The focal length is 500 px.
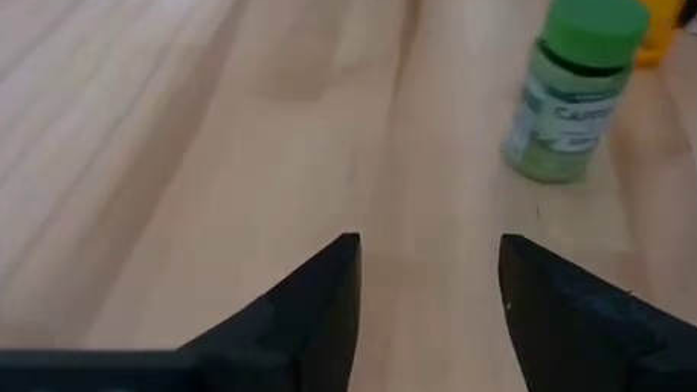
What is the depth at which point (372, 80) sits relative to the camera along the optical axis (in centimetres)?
33.1

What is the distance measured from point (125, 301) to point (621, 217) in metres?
0.253

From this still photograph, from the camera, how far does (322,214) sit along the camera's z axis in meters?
0.264

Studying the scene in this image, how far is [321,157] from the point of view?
0.945 ft

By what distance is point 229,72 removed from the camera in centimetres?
34.0

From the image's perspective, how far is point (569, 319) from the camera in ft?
0.239

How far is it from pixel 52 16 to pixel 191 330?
295mm

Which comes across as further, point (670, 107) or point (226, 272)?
point (670, 107)

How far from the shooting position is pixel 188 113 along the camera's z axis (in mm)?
314

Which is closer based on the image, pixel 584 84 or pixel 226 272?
pixel 584 84

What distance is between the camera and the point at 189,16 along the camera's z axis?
38.4 centimetres

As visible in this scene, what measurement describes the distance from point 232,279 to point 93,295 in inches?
2.45

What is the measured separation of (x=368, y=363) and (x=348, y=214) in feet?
0.262

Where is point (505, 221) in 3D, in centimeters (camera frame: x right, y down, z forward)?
(8.3, 1.4, 25.6)

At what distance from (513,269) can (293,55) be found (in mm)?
287

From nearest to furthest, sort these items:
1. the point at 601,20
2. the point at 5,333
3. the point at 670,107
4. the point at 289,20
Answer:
the point at 601,20 < the point at 5,333 < the point at 670,107 < the point at 289,20

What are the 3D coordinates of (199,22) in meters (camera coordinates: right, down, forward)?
(-0.112, -0.131, 0.378)

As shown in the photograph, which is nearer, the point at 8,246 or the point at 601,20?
the point at 601,20

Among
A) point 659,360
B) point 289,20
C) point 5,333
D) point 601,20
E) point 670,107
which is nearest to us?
point 659,360

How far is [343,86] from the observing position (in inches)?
12.92

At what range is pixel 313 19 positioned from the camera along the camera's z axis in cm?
37.9

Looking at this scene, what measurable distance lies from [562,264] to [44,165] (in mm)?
291

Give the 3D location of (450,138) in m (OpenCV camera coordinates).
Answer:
(0.062, -0.035, 0.295)
